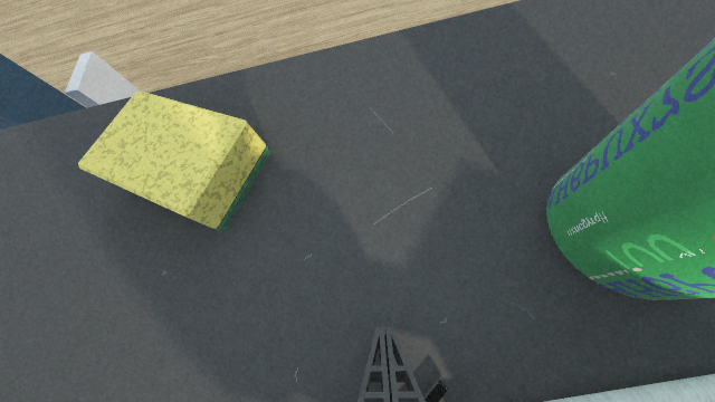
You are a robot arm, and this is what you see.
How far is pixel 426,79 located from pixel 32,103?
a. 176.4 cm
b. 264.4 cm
a
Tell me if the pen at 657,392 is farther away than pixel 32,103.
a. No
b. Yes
a
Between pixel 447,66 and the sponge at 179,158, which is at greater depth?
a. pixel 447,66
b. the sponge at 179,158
a
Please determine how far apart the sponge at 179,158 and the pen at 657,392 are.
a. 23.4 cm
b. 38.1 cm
a
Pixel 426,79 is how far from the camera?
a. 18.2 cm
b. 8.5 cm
a
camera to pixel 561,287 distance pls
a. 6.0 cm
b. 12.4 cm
b
